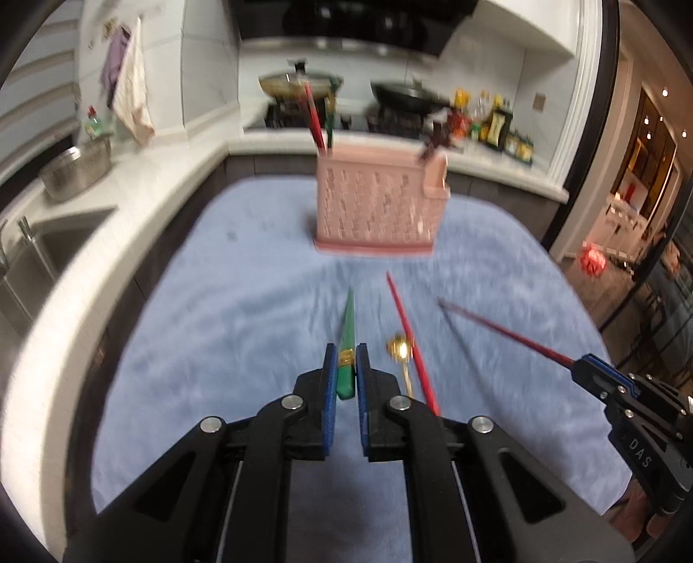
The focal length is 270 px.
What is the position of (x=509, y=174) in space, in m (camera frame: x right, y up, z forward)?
(0.581, 0.379, 0.764)

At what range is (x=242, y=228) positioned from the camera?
411 millimetres

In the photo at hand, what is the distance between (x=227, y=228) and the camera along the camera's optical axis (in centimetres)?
41.1

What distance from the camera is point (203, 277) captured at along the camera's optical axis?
1.063 ft

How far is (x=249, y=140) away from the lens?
0.648 metres

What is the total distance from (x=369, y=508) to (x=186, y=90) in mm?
967

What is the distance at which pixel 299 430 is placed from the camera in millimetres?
66

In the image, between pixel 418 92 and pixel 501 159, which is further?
pixel 501 159

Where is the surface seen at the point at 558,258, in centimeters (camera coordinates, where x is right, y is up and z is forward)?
(198.6, 21.4, 190.4)

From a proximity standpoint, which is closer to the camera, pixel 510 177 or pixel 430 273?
pixel 430 273

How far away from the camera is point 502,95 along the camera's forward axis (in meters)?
1.002

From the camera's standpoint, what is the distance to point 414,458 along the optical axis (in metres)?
0.050

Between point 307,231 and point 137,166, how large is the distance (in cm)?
55.1

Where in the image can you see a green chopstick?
[348, 329]

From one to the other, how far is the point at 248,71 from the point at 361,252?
46.12 inches

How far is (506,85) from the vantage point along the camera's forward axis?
0.951 metres

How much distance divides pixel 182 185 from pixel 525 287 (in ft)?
2.139

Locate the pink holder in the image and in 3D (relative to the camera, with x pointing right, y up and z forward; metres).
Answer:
(377,204), at (0.041, 0.101, 0.338)
